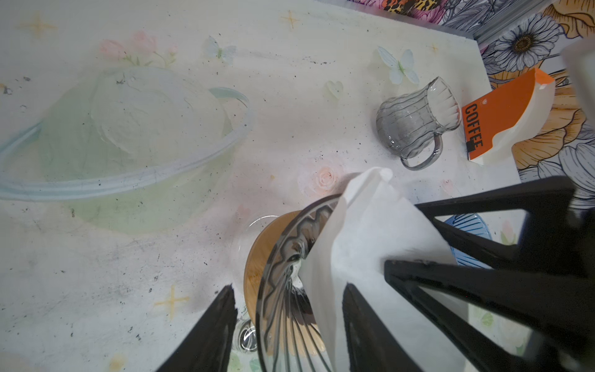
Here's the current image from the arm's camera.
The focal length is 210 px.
3D distance between the point at (451, 349) and the point at (268, 138) - 268 millimeters
estimated depth of the point at (403, 39) - 471 millimeters
the point at (182, 186) range from camera - 255 millimeters
range to the point at (483, 249) - 143 millimeters
distance from camera to the point at (127, 101) - 252 millimeters
